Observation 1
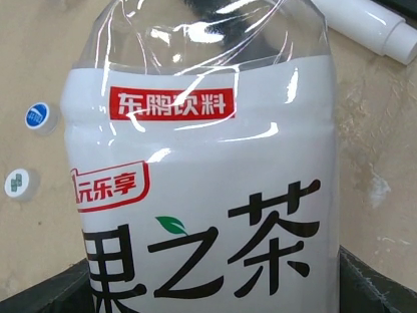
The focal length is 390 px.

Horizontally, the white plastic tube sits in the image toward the right.
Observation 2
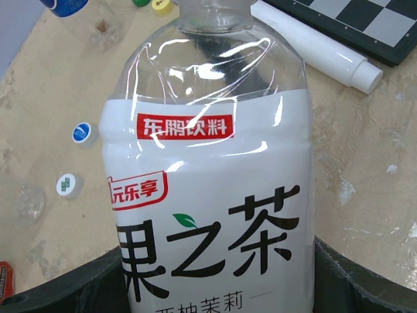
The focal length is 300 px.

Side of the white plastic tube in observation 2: right.
